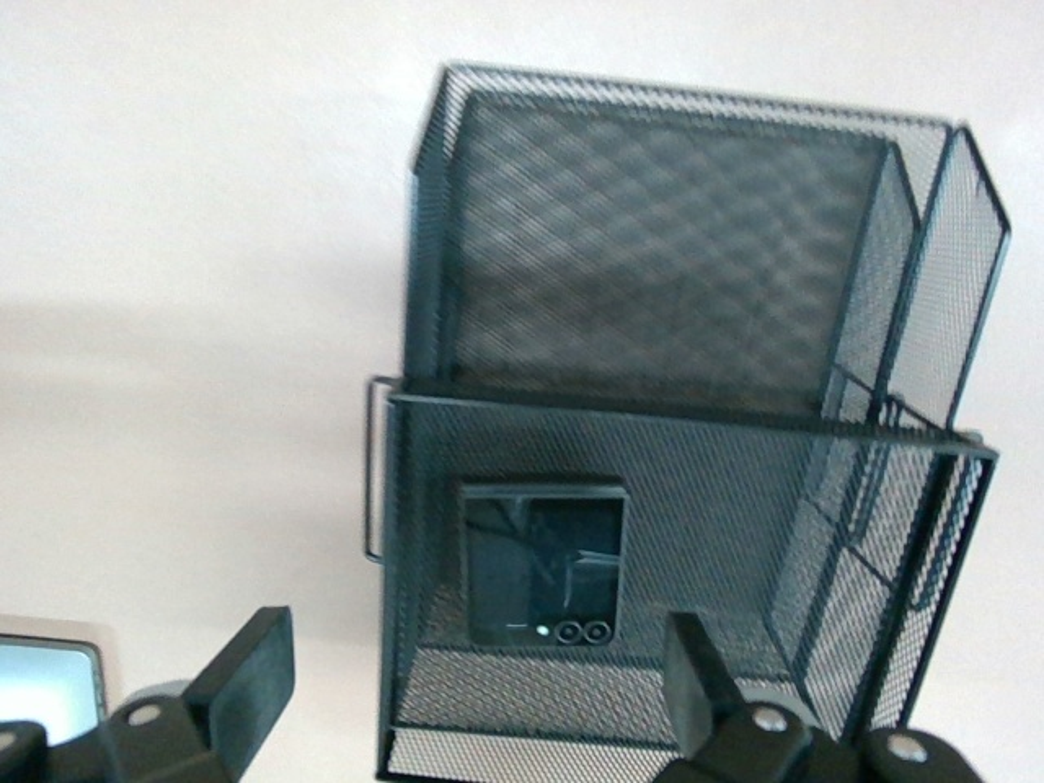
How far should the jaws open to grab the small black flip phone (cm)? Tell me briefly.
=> To grasp the small black flip phone, the gripper must open about 6.7 cm.
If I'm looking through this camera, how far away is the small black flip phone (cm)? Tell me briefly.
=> The z-distance from the camera to the small black flip phone is 28.1 cm.
